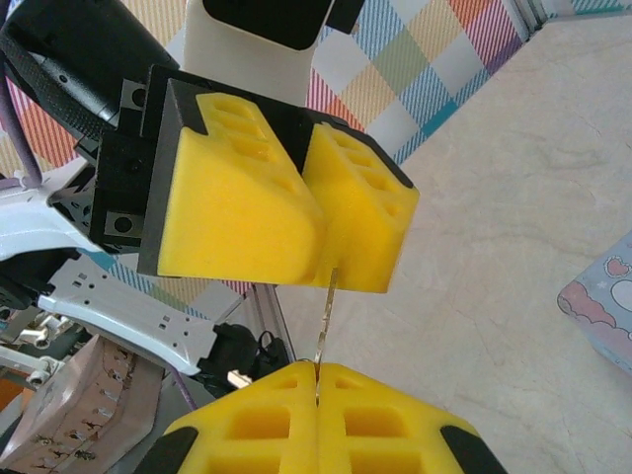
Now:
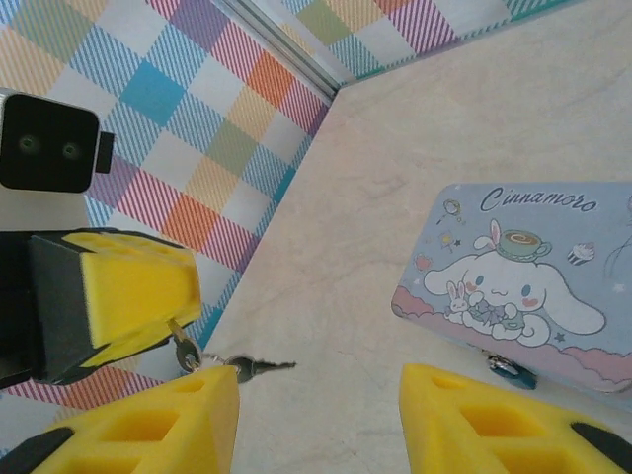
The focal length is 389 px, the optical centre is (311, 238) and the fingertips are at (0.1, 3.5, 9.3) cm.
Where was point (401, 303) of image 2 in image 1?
[572, 300]
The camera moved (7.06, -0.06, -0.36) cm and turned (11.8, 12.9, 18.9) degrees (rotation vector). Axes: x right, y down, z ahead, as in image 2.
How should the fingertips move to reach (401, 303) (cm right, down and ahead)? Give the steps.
Match in image 1: (572, 300)
Lens distortion: small
Without the rotation = (572, 300) rotated by (-11.8, -12.9, -18.9) degrees = (484, 303)
Disparity in x = 484 - 401 = 83 px
Pixels from centre = 484 - 311 = 173 px
Depth = (focal length * move right - pixels from centre * move ahead) / disparity = (389 * 7.06 - 173 * (-0.36)) / 83 = (2746.34 - (-62.28)) / 83 = 2808.62 / 83 = 33.8 cm
Right of the camera = (x - centre x) * depth / focal length = (401 - 311) * 33.8 / 389 = 7.8 cm
Down from the camera = (y - centre y) * depth / focal length = (303 - 238) * 33.8 / 389 = 5.6 cm
Offset = (right, down, depth) - fingertips = (7.8, 5.6, 33.8) - (0.1, 3.5, 9.3) = (7.7, 2.1, 24.5) cm
Would the fingertips close on that exact spot? no
